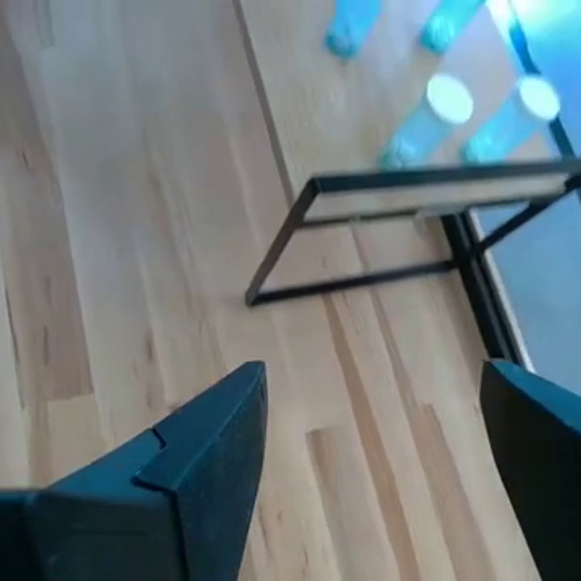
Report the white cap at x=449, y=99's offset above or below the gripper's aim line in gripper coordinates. 0.05 metres up.
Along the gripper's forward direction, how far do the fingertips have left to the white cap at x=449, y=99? 0.18 metres.
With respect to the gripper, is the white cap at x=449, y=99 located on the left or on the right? Right.
